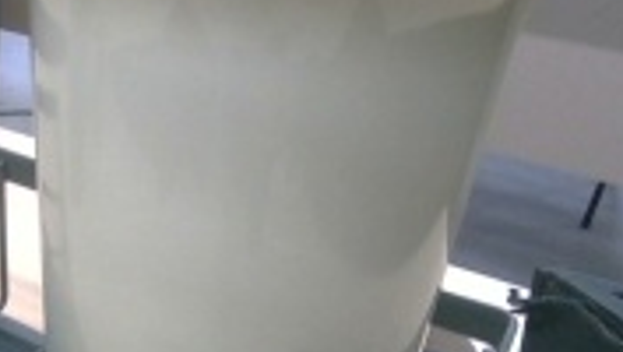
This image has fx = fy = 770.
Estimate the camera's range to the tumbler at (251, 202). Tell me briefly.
4.4 inches from the camera.
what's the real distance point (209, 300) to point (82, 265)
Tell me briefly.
Estimated: 1.0 inches.
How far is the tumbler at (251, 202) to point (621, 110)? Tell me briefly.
It comes to 60.0 inches.
